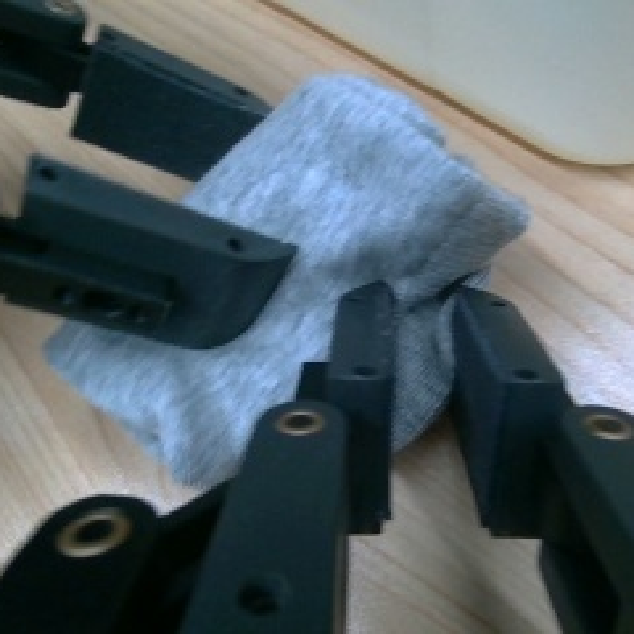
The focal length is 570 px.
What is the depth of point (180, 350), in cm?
9.5
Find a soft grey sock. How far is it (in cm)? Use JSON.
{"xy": [342, 178], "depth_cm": 9.5}
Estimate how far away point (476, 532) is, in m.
0.10
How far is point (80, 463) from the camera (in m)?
0.12
